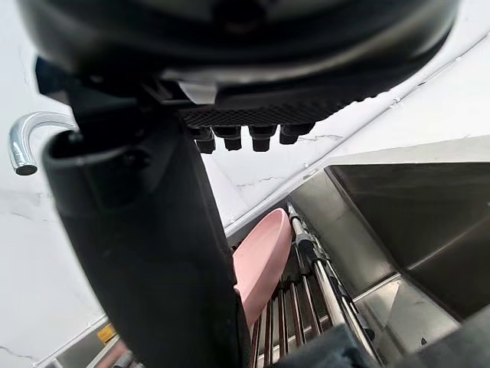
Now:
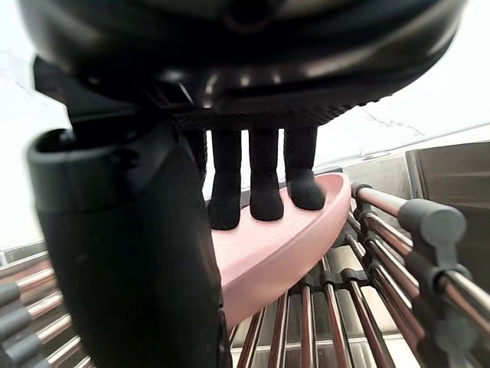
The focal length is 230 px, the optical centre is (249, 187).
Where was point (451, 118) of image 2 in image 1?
[363, 118]
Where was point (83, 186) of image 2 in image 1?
on the gripper
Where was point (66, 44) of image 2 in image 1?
on the gripper
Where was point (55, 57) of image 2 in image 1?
on the gripper
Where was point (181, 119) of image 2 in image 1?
on the gripper
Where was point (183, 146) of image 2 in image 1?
on the gripper
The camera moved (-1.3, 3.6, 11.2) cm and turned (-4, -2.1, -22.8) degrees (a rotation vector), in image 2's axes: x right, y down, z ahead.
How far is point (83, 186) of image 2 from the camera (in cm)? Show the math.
Same point in image 1: it moves with the camera, so can't triangulate
Depth by eye ≈ 4.1 cm
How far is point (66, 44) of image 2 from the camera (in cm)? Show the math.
Same point in image 1: it moves with the camera, so can't triangulate
Depth by eye ≈ 4.2 cm
